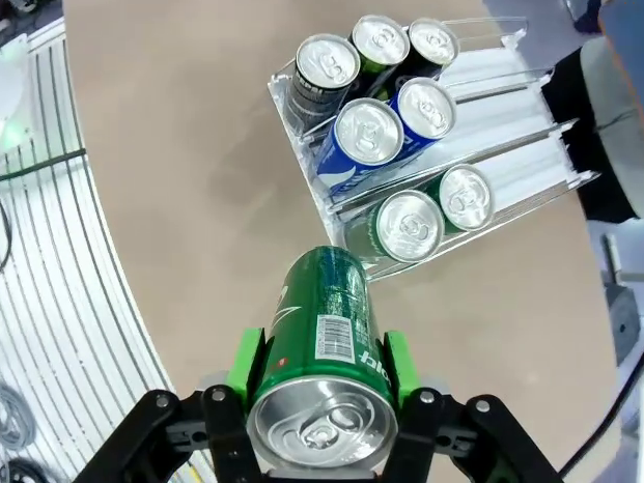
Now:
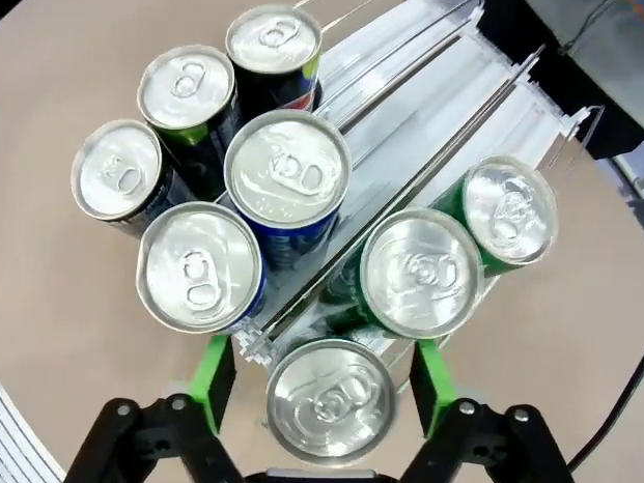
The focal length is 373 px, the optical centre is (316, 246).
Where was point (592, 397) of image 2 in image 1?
[518, 368]
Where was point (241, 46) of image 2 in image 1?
[416, 35]
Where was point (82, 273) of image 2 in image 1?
[215, 115]
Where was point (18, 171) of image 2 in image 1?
[183, 22]
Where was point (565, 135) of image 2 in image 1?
[567, 182]
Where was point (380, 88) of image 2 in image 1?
[462, 95]
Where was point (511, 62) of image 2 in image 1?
[553, 120]
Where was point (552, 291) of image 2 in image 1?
[516, 275]
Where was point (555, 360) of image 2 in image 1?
[502, 322]
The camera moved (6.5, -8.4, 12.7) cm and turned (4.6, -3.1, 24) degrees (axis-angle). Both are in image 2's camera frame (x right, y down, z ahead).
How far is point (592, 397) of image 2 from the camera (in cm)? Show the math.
Same point in image 1: (518, 368)
Lens distortion: too large to triangulate
Estimated depth ~ 27.4 cm
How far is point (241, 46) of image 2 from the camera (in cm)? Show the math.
Same point in image 1: (416, 35)
Lens distortion: too large to triangulate
Estimated depth ~ 17.8 cm
